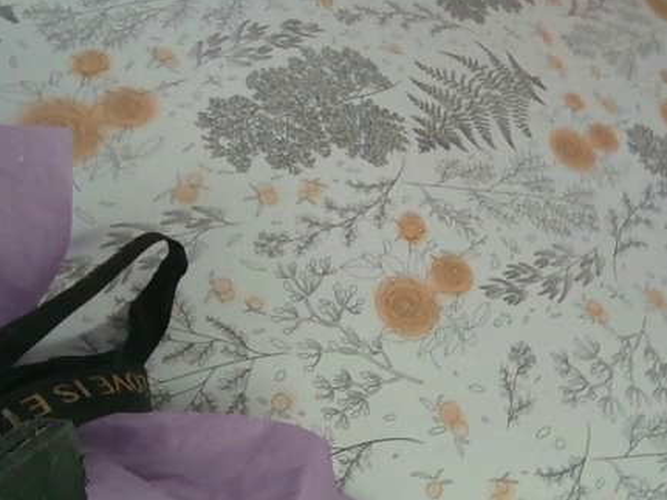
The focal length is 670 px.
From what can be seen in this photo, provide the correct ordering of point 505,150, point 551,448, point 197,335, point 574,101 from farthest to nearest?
point 574,101 > point 505,150 > point 551,448 > point 197,335

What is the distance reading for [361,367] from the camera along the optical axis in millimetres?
365

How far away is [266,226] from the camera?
0.392 meters

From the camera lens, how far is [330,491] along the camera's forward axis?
267 mm

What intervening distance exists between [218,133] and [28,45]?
12.2cm

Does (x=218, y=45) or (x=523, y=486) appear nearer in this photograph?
(x=523, y=486)

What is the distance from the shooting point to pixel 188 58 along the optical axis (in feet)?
1.440

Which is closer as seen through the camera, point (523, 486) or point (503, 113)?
point (523, 486)

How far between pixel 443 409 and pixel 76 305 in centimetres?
19.9

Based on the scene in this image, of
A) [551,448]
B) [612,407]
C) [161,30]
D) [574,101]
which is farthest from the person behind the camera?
[574,101]

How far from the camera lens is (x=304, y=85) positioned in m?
0.457

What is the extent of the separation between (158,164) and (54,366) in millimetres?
157

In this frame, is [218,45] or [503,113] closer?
[218,45]

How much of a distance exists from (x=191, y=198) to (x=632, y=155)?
35.7 cm

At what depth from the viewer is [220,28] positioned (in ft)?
1.511

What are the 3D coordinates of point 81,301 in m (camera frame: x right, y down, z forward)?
(-0.098, 0.020, 0.271)

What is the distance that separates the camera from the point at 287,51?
1.537 ft

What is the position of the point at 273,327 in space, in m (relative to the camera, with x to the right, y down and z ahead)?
(-0.031, 0.041, 0.362)

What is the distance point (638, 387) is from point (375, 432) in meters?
0.182

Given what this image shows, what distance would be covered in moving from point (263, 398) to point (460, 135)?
244 millimetres

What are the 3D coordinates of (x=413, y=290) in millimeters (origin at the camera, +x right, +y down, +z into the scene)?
(49, 24, 400)

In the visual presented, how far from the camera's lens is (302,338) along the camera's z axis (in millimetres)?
364

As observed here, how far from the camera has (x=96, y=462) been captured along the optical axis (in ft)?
0.817
